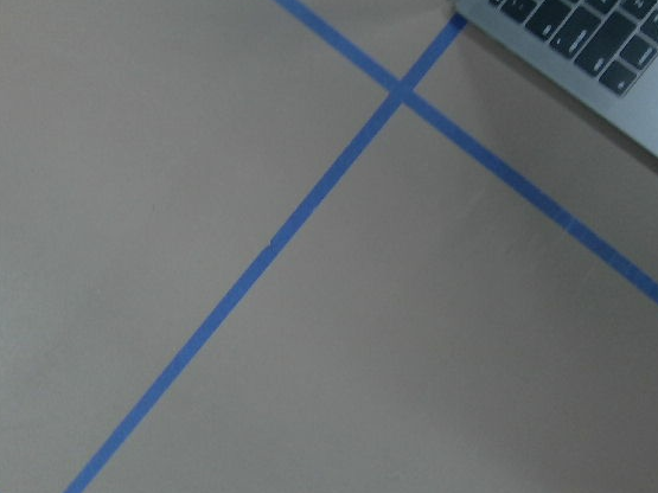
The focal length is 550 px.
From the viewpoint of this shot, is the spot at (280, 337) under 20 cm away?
No.
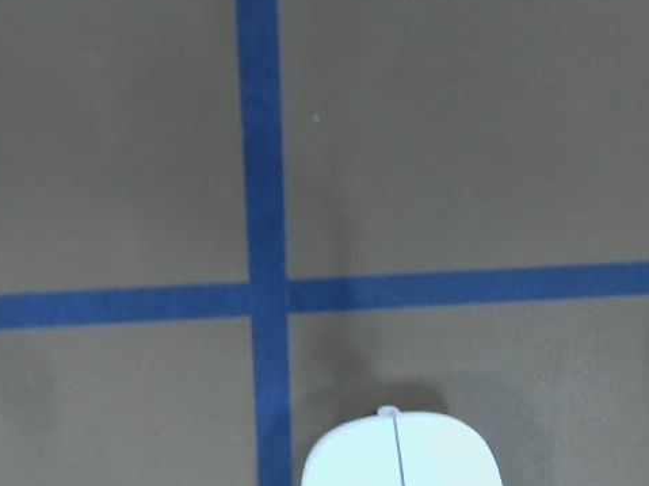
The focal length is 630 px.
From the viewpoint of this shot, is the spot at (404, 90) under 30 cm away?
Yes.
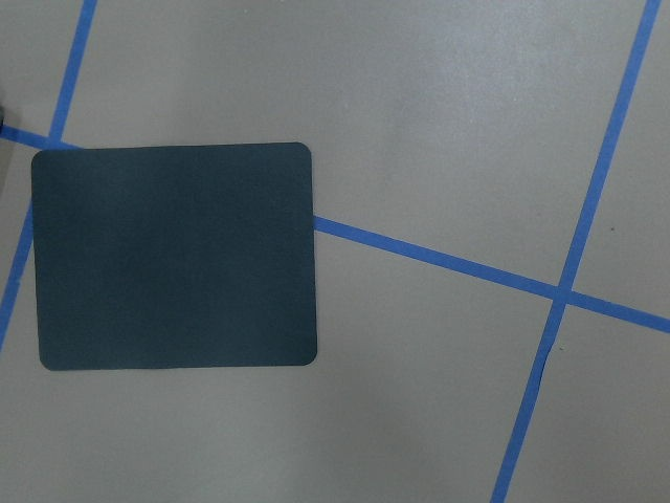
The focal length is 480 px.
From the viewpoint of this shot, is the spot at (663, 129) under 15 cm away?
No.
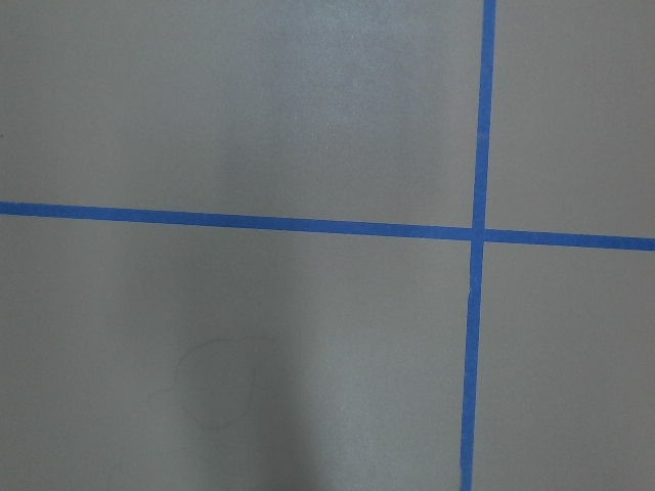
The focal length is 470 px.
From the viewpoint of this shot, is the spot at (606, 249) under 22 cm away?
No.
